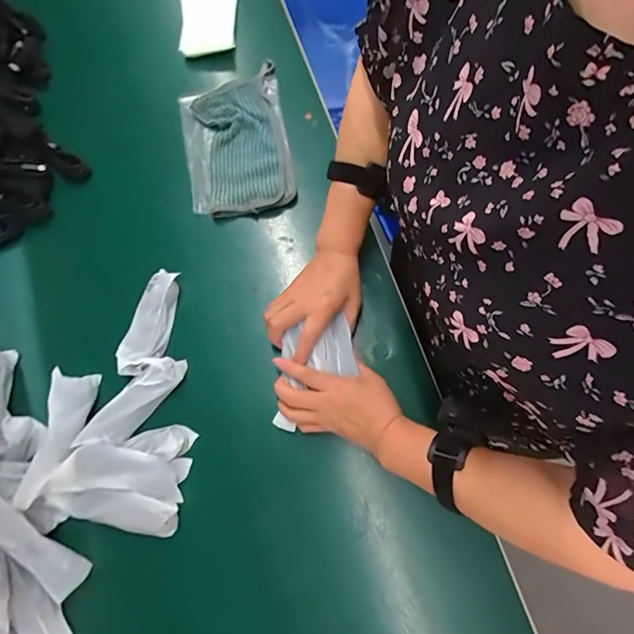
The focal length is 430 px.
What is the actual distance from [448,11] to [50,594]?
0.617 metres

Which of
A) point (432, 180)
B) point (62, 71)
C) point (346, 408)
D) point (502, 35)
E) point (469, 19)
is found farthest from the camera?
point (62, 71)

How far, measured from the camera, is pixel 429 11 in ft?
0.879

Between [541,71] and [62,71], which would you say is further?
[62,71]

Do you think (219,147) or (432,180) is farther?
(219,147)

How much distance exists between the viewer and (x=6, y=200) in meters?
0.582

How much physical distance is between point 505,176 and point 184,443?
1.440 ft

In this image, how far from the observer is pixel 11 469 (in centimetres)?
48.4

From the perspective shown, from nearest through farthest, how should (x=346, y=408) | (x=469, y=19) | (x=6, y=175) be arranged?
(x=469, y=19) → (x=346, y=408) → (x=6, y=175)

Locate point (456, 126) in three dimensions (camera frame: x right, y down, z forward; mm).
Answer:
(80, -110, 249)

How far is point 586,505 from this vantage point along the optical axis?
27.6 centimetres

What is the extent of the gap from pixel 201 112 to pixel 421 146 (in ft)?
1.490

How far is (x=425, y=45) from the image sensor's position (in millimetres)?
281

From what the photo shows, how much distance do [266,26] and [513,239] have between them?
65.1 centimetres

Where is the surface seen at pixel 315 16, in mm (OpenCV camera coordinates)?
(-4, -1050, 1499)

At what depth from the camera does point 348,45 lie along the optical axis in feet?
5.095

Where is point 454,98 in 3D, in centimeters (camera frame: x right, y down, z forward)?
(7.9, -12.5, 24.6)

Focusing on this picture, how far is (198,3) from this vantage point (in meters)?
0.682

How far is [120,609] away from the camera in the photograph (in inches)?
22.09

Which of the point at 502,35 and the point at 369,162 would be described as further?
the point at 369,162

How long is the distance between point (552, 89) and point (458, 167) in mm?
70

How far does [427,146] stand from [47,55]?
713 mm

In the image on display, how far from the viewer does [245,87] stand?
24.82 inches
